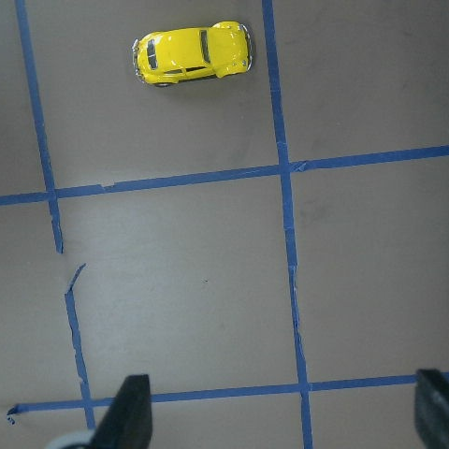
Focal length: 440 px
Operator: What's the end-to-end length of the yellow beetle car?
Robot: Tip to tip, the yellow beetle car measures about 11.3 centimeters.
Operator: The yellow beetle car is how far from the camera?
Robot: The camera sees the yellow beetle car at a depth of 39.6 centimeters.
